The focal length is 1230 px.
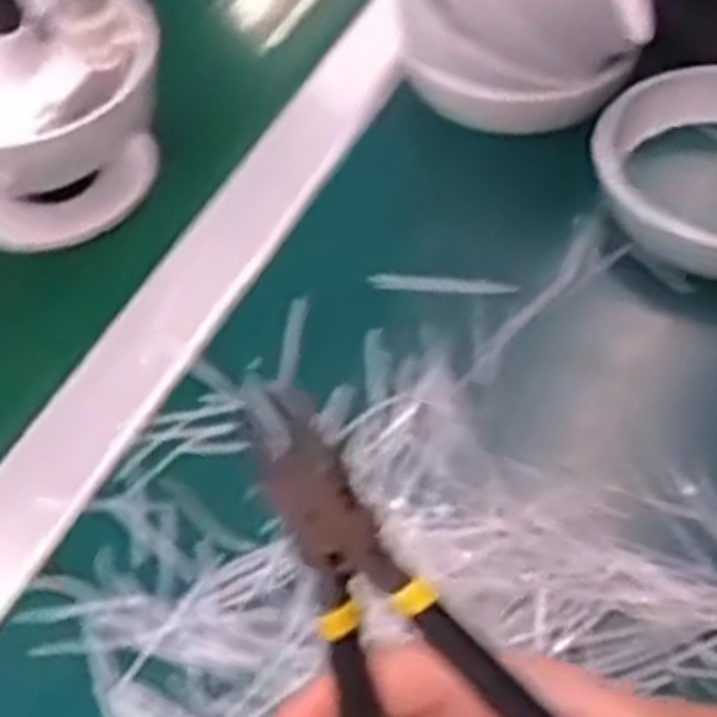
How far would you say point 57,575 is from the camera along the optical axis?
17.20 inches

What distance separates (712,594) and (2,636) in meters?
0.245

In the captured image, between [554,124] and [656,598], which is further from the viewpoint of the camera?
[554,124]

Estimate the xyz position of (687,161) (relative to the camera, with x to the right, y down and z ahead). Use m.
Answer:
(0.157, -0.094, 0.585)

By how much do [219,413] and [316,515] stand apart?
218 millimetres

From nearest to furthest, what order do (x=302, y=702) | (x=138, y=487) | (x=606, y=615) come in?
(x=302, y=702)
(x=606, y=615)
(x=138, y=487)

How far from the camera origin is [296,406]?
483 mm

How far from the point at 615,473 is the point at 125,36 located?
11.10 inches

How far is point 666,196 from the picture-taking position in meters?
0.587

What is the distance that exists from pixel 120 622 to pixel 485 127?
29.8 centimetres

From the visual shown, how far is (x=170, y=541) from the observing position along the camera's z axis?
447 millimetres

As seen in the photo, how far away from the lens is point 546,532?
0.443 metres

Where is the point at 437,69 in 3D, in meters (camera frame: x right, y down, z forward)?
(0.037, -0.136, 0.576)

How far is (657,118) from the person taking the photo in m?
0.589

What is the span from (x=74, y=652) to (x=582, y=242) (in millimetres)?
276

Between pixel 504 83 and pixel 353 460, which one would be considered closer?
pixel 353 460

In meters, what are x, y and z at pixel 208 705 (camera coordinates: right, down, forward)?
(-0.050, 0.115, 0.405)

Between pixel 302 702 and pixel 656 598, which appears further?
pixel 656 598

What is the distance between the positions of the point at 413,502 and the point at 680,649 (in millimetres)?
106

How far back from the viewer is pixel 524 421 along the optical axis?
1.586ft

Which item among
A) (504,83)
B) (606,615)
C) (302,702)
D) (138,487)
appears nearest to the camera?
(302,702)

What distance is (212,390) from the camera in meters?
0.494

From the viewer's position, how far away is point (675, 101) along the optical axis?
58.1 centimetres
